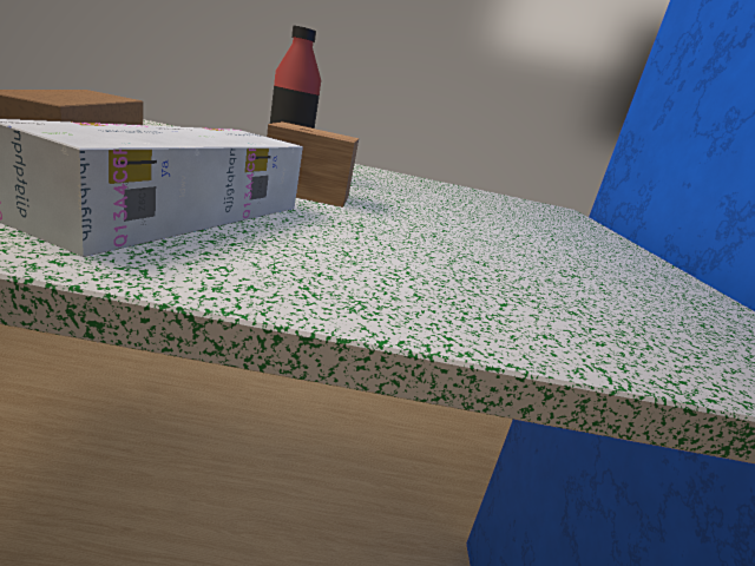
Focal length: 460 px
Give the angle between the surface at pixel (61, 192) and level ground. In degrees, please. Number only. 90
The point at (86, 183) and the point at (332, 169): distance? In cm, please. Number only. 28.3
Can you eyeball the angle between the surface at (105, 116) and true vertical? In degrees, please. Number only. 0
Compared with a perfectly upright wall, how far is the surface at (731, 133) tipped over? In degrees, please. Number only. 0
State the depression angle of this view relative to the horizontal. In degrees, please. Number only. 21
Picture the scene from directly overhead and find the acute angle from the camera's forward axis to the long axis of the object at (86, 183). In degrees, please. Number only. 18
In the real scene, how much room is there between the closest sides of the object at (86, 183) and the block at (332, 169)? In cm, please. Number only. 3.2
